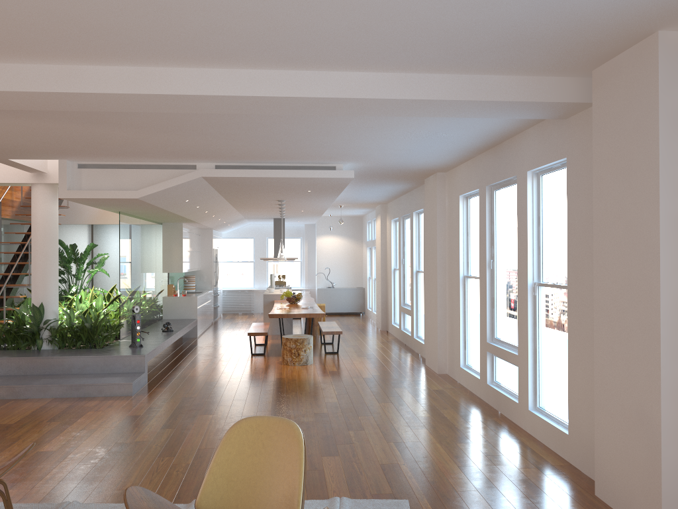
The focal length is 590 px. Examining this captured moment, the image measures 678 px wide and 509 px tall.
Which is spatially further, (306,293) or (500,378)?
(306,293)

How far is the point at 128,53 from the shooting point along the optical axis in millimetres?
3512

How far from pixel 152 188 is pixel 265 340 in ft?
11.8

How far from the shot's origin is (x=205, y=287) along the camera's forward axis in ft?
46.2

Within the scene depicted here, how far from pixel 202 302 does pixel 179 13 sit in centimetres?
991

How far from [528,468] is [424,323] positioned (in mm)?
4817

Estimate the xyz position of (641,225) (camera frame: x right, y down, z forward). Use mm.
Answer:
(1728, -165, 3357)

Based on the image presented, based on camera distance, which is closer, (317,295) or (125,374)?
(125,374)

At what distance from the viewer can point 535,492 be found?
3911 millimetres

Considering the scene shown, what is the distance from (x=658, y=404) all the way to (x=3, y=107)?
15.0ft

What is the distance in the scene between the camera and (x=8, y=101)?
12.9 ft

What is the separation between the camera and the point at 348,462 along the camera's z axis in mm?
4511

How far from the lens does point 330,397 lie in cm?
661

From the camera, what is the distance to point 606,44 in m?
3.40

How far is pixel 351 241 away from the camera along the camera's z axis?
54.1 ft

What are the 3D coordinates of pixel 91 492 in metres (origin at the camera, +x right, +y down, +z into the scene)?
(-1.67, 1.60, 3.96)

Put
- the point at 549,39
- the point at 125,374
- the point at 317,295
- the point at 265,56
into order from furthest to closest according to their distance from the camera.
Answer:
the point at 317,295 → the point at 125,374 → the point at 265,56 → the point at 549,39

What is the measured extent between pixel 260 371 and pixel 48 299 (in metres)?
2.99

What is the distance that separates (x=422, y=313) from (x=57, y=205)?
5707 millimetres

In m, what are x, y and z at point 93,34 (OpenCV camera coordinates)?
(-1.34, -1.20, 3.22)

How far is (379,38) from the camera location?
10.8ft

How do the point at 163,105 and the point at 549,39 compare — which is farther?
the point at 163,105

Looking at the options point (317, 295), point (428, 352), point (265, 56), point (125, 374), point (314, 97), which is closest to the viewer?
point (265, 56)
